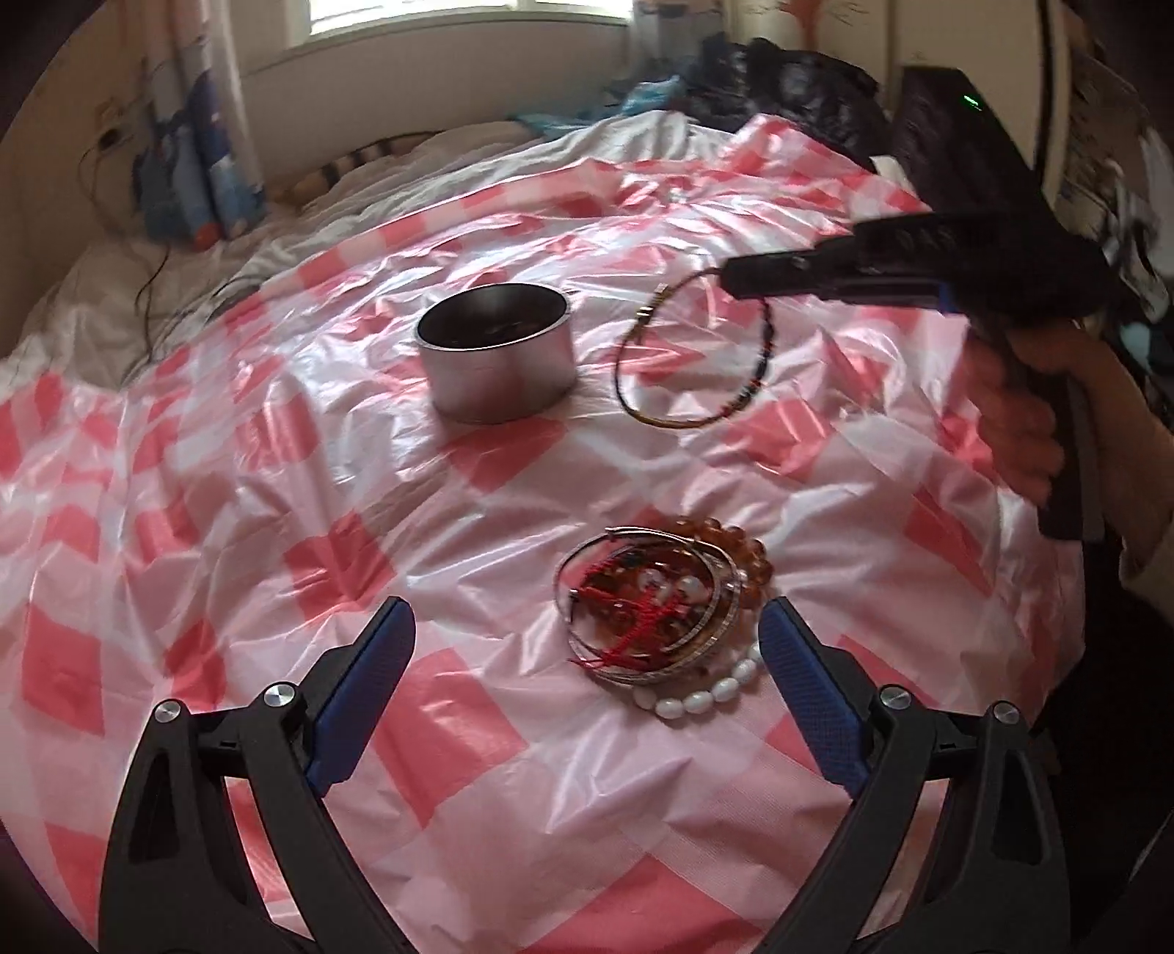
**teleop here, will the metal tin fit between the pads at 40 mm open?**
no

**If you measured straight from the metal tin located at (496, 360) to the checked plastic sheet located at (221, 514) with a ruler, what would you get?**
186 mm

